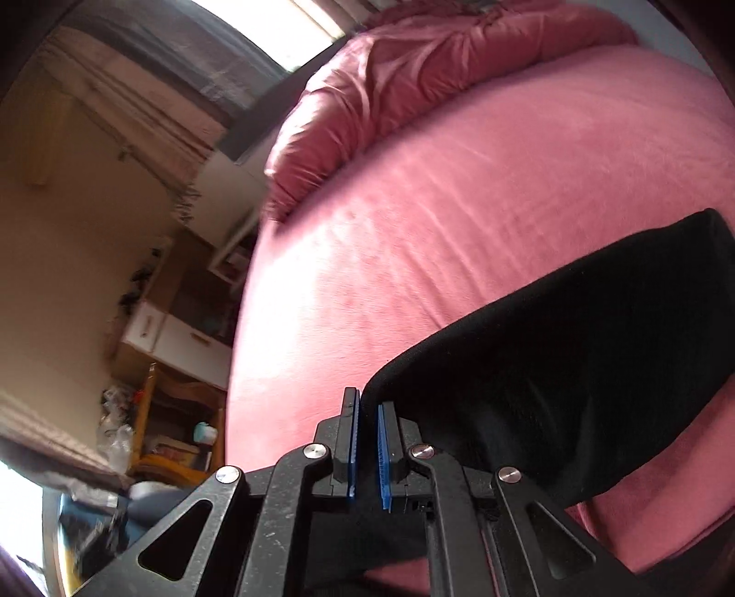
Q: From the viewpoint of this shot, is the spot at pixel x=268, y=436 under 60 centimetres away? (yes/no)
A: Yes.
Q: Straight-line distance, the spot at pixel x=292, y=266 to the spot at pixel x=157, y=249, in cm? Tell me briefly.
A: They're about 166.0 centimetres apart.
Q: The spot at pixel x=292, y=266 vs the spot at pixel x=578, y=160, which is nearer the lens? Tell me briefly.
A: The spot at pixel x=578, y=160 is closer to the camera.
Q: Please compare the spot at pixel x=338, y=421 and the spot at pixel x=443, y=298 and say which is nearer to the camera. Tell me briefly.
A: The closer one is the spot at pixel x=338, y=421.
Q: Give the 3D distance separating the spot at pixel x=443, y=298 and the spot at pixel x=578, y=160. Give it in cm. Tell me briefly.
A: Just about 33.9 centimetres.
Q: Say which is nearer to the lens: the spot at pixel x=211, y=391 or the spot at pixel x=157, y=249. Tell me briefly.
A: I'd say the spot at pixel x=211, y=391.
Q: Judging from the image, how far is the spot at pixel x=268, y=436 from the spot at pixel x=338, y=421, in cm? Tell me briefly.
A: Looks like 44.1 centimetres.
